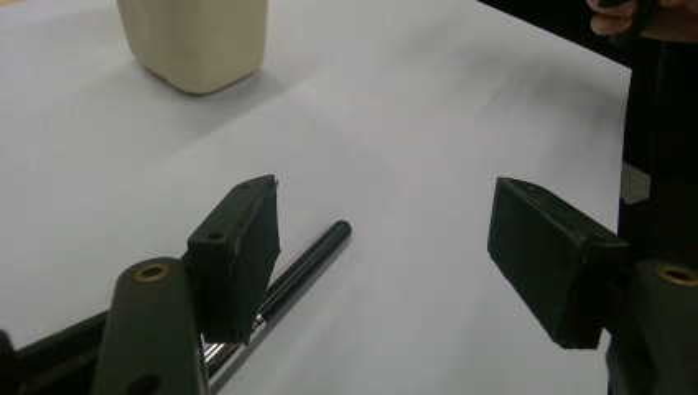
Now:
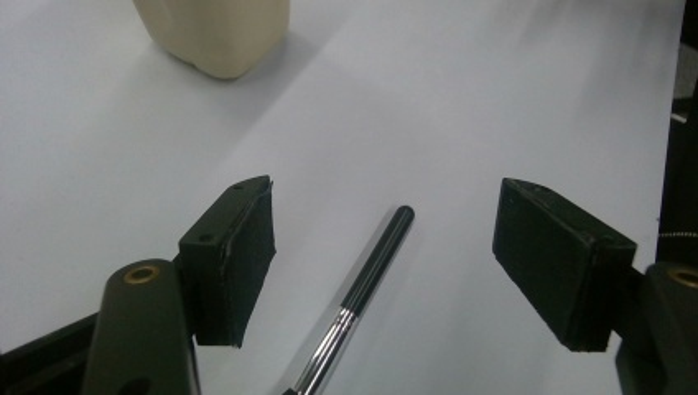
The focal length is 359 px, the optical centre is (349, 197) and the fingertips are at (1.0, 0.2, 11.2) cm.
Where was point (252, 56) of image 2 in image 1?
[220, 76]
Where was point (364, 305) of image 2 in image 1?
[276, 312]
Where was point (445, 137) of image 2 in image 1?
[395, 171]
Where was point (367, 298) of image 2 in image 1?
[280, 306]
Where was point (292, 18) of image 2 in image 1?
[266, 60]
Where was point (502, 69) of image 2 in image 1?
[463, 126]
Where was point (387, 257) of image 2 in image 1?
[312, 267]
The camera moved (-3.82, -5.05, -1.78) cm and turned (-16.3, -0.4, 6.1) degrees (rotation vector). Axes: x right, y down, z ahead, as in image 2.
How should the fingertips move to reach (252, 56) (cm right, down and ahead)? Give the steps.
Same point in image 1: (220, 76)
Lens distortion: small
Corrected for the turn = (220, 76) rotated by (16.3, 0.4, -6.1) degrees = (184, -35)
Shift in y = -35 - 56 = -91 px
Pixels from centre = -35 - 197 = -232 px
Depth = (focal length × move down - pixels from centre × move ahead) / shift = (359 × (-5.05) - (-232) × (-1.78)) / (-91) = (-1812.95 - 412.96) / (-91) = -2225.91 / (-91) = 24.5 cm
Right of the camera = (x - centre x) × depth / focal length = (252 - 349) × 24.5 / 359 = -6.6 cm
Down from the camera = (y - centre y) × depth / focal length = (56 - 197) × 24.5 / 359 = -9.6 cm
Offset = (right, down, depth) - fingertips = (-6.6, -9.6, 24.5) - (1.0, 0.2, 11.2) = (-7.6, -9.8, 13.3) cm
Between the fingers? no
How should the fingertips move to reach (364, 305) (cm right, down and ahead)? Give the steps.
Same point in image 1: (276, 312)
Lens distortion: small
Corrected for the turn = (276, 312) rotated by (16.3, 0.4, -6.1) degrees = (289, 213)
Shift in y = 213 - 305 = -92 px
Pixels from centre = 213 - 197 = 16 px
Depth = (focal length × move down - pixels from centre × move ahead) / shift = (359 × (-5.05) - 16 × (-1.78)) / (-92) = (-1812.95 - (-28.48)) / (-92) = -1784.47 / (-92) = 19.4 cm
Right of the camera = (x - centre x) × depth / focal length = (364 - 349) × 19.4 / 359 = 0.8 cm
Down from the camera = (y - centre y) × depth / focal length = (305 - 197) × 19.4 / 359 = 5.8 cm
Offset = (right, down, depth) - fingertips = (0.8, 5.8, 19.4) - (1.0, 0.2, 11.2) = (-0.2, 5.6, 8.2) cm
Between the fingers? no
